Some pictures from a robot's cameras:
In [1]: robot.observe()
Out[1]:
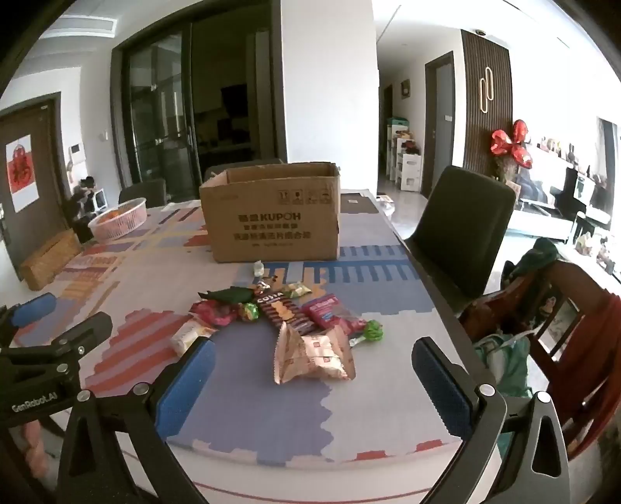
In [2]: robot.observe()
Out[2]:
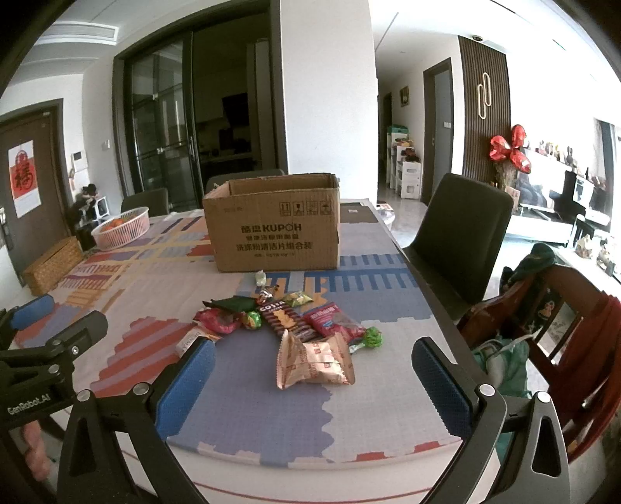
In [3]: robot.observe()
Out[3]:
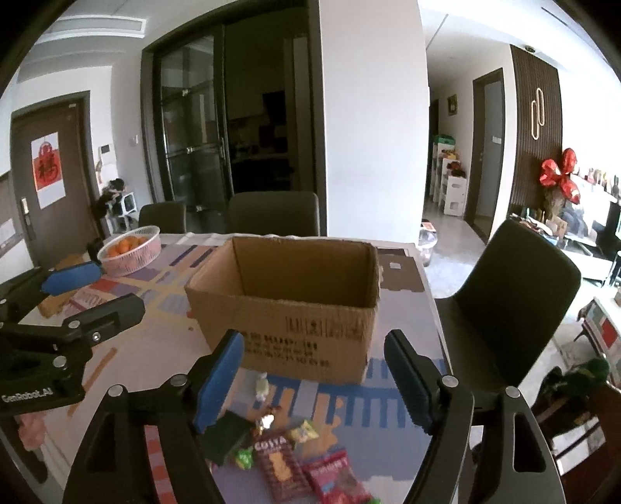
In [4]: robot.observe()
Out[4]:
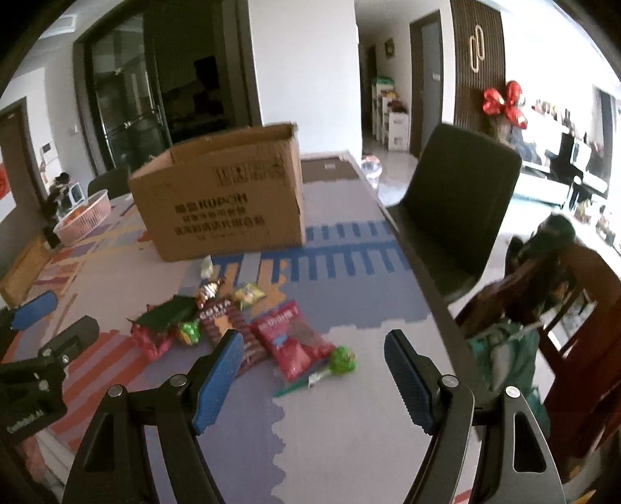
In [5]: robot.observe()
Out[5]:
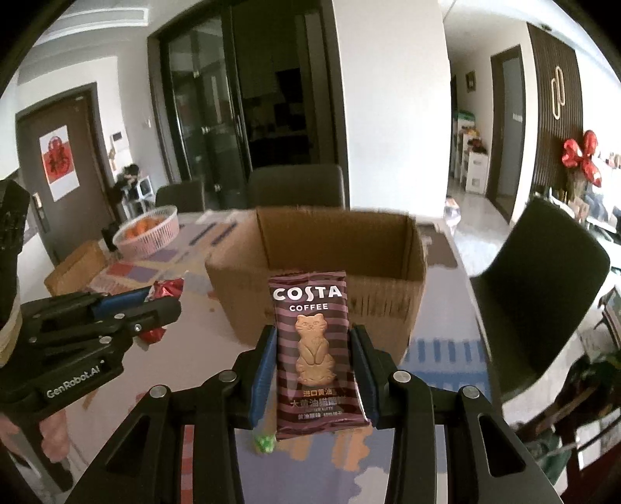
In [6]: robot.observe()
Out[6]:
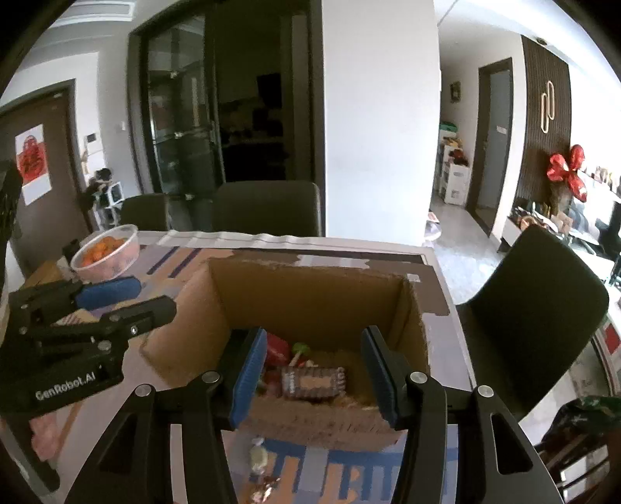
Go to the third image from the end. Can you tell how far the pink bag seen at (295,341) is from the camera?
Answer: 0.208 m
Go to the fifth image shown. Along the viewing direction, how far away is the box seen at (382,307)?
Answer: 0.212 m
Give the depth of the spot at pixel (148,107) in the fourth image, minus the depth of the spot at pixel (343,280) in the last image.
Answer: 0.882 m
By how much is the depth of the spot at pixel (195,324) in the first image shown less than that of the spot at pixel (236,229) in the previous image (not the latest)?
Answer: 0.048 m
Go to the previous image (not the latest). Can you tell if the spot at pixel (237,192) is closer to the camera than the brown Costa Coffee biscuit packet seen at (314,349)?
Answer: nope
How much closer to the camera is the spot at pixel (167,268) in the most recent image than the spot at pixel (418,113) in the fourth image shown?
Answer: 2.146 m
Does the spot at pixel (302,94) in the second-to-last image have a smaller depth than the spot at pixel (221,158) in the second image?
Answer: yep
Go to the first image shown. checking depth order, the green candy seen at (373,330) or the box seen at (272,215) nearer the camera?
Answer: the green candy
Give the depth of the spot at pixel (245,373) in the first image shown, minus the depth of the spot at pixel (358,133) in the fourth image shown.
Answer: -1.069 m
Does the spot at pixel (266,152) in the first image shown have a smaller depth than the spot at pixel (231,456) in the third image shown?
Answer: nope
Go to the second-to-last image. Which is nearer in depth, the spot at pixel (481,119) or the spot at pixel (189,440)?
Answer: the spot at pixel (189,440)
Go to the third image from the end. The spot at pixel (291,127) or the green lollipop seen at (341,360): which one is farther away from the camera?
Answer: the spot at pixel (291,127)
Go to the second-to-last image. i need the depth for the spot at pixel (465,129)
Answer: 2.727 m
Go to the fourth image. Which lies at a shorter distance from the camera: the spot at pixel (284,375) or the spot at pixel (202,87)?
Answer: the spot at pixel (284,375)
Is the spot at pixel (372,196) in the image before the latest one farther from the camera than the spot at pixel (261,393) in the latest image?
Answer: yep
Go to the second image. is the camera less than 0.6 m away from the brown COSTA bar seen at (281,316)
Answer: yep
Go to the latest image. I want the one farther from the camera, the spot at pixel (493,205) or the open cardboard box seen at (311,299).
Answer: the spot at pixel (493,205)
